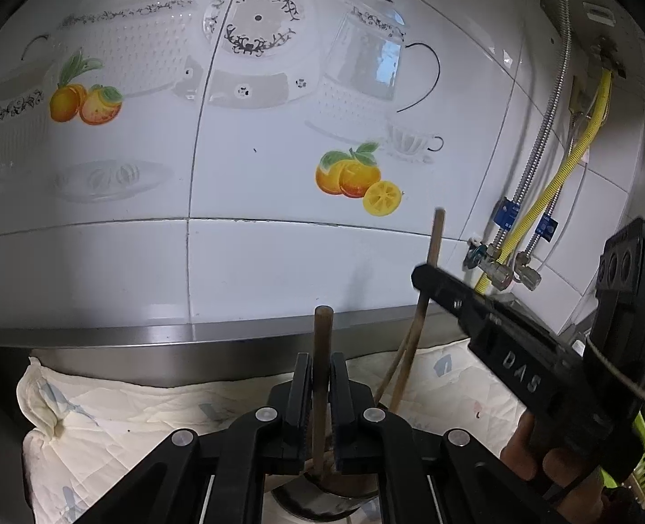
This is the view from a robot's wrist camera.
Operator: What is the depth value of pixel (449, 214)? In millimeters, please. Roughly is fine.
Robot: 316
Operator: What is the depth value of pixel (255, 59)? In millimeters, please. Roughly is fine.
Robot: 153
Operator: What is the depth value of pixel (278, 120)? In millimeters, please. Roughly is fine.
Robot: 187
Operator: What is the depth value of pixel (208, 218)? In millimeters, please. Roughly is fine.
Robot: 205
